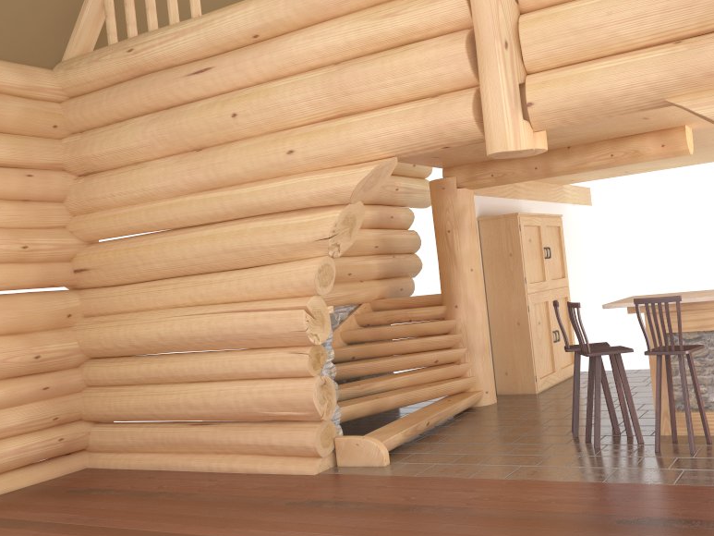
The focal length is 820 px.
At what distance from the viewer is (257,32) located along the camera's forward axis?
780 centimetres

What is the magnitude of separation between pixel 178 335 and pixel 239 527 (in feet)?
8.72

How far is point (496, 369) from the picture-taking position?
36.1 ft

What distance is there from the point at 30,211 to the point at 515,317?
19.8 feet

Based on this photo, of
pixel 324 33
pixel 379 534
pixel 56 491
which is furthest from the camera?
pixel 56 491

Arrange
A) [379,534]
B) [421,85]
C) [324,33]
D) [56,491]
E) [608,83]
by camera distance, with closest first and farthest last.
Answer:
[379,534] < [608,83] < [421,85] < [324,33] < [56,491]

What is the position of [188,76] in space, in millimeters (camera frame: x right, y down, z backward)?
(-1655, -1891, -8202)

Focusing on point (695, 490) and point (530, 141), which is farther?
point (530, 141)

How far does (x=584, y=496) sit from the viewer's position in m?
5.80

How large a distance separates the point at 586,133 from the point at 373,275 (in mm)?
3535

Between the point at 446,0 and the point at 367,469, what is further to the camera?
the point at 367,469

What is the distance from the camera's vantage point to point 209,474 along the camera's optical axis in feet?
26.3

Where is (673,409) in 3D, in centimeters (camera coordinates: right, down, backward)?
(280, 125, -711)

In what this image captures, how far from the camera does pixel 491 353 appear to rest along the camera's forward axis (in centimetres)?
1104

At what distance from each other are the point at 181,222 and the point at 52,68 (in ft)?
8.22

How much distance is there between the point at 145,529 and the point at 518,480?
9.59 feet

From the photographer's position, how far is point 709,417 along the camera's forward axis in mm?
7219

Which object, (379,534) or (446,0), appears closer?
(379,534)

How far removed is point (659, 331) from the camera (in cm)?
677

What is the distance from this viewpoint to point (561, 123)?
629 cm

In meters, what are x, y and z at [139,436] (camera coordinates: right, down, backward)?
(-2.30, 1.78, -8.74)

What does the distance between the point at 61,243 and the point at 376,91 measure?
4092mm

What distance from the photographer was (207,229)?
324 inches
